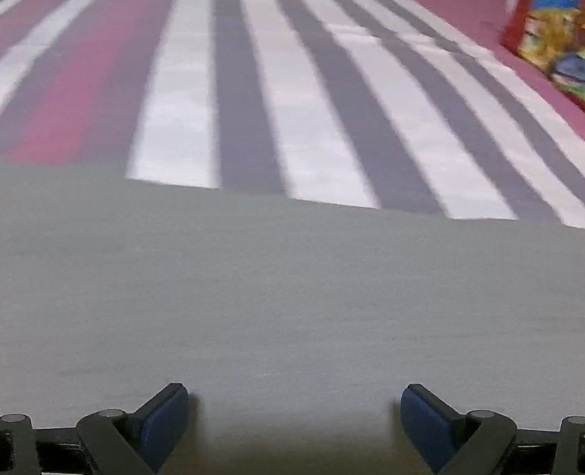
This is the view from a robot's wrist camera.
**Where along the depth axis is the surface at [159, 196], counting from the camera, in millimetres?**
256 millimetres.

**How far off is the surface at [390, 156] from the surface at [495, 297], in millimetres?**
144 millimetres.

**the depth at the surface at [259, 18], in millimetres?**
568 millimetres.

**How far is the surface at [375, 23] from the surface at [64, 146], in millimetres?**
519 millimetres.

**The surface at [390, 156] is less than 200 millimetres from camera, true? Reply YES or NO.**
NO.

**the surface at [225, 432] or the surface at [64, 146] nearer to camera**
The surface at [225, 432].

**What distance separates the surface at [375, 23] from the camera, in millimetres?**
625 millimetres.

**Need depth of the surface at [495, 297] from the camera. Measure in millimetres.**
238 millimetres.

